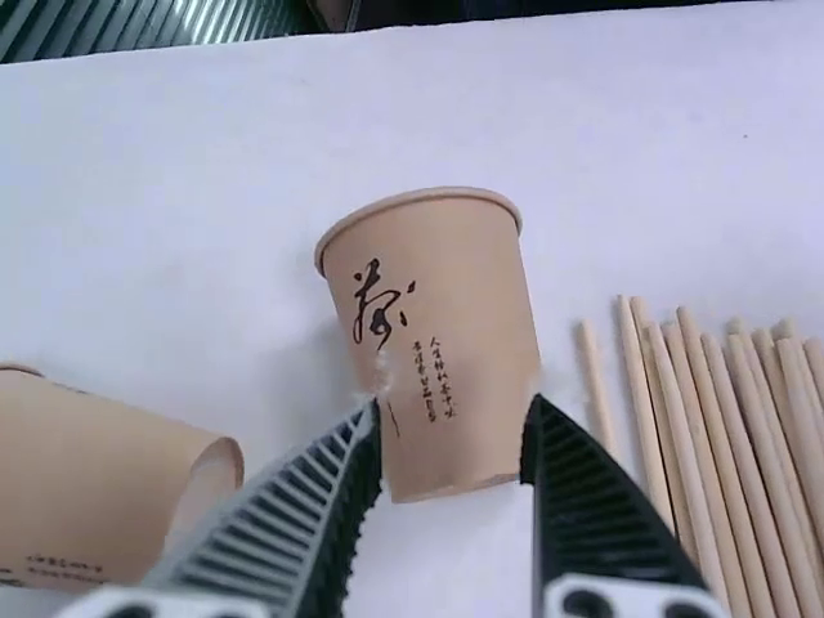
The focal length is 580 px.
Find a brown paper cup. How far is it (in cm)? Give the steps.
Pixel: (421, 267)
Edges: (407, 193), (476, 487)
Span in the image = √((476 − 407)² + (487 − 193)²) = 302 px
True span ≈ 9.3 cm
Distance from the camera = focal length × true span ÷ span in the image = 580 × 9.3 ÷ 302 = 17.9 cm
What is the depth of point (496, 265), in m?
0.192
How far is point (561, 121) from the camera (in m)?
0.282
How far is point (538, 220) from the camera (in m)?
0.258
